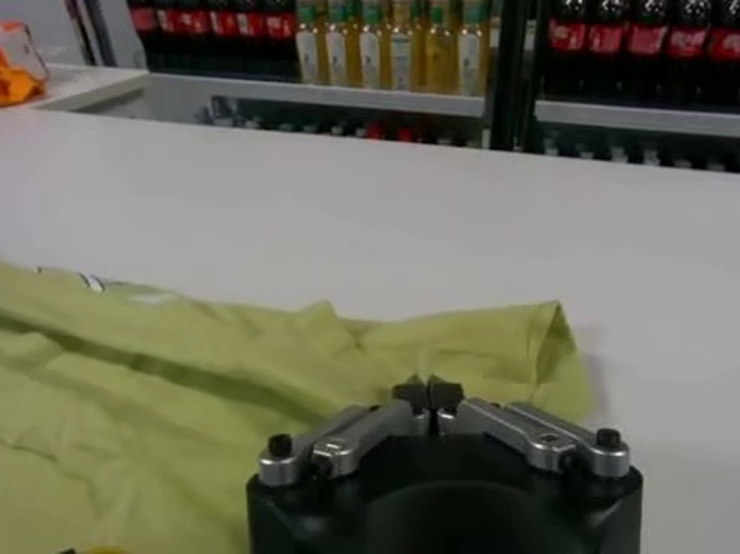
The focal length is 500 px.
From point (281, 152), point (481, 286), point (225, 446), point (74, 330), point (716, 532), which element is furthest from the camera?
point (281, 152)

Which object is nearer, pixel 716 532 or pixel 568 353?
pixel 716 532

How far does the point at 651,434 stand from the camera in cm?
24.9

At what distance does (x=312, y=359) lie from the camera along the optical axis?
0.28m

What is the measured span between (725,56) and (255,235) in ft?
3.00

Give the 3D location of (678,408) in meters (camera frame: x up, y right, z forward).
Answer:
(-0.073, 0.172, 0.261)

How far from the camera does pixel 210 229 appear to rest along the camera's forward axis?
455mm

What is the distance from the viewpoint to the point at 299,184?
526 millimetres

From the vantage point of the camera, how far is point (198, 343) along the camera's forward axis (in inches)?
11.83

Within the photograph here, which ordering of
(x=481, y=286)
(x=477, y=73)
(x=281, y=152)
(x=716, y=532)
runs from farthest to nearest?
1. (x=477, y=73)
2. (x=281, y=152)
3. (x=481, y=286)
4. (x=716, y=532)

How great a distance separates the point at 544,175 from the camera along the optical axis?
51.7 cm

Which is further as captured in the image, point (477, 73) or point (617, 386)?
point (477, 73)

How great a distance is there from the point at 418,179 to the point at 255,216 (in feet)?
0.55

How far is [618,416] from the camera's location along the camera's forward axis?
0.854 ft

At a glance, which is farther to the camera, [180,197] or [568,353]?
[180,197]

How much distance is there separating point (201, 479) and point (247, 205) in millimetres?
300

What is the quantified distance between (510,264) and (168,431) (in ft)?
0.86

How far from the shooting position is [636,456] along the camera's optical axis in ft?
0.78

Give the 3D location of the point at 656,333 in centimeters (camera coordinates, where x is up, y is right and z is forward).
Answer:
(-3.7, 18.9, 31.3)

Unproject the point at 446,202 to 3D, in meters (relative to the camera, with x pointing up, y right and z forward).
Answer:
(0.072, 0.075, 0.479)

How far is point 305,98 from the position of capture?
1.15m

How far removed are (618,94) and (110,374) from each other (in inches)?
39.30

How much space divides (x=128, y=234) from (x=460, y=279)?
293 mm
